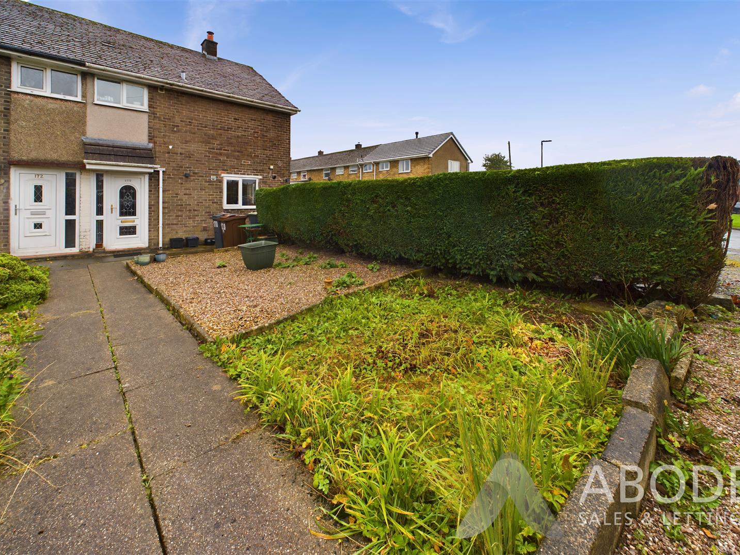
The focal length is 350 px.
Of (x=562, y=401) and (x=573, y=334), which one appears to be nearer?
(x=562, y=401)

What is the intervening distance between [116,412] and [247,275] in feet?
16.8

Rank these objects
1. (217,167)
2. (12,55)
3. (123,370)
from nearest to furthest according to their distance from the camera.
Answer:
1. (123,370)
2. (12,55)
3. (217,167)

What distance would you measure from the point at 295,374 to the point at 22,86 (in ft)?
41.0

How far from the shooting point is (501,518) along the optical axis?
1643mm

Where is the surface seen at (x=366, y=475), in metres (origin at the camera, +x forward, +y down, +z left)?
(2.12, 1.19, 0.03)

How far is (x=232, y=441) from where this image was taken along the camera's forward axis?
8.36 feet

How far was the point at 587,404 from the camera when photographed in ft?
9.25

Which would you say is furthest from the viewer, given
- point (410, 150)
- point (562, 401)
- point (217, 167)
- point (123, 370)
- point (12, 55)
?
point (410, 150)

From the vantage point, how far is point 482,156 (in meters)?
44.3

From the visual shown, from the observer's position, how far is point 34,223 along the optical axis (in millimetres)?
9677

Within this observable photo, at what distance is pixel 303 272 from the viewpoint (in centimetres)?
797

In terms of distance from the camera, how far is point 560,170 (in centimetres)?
565

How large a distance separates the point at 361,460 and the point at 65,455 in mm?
2064

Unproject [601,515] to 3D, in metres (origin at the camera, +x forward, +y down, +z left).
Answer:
(1.65, 1.07, -1.03)

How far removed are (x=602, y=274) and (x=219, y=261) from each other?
8.61 metres

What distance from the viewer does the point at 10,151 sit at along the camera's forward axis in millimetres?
9164

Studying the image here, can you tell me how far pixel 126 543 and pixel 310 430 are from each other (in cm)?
117

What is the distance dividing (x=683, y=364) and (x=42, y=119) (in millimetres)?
14708

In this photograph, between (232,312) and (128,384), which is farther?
(232,312)

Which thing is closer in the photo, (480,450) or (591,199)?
(480,450)

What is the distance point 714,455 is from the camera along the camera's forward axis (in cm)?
235

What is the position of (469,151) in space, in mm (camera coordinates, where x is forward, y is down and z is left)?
(37880, -13291, -10417)
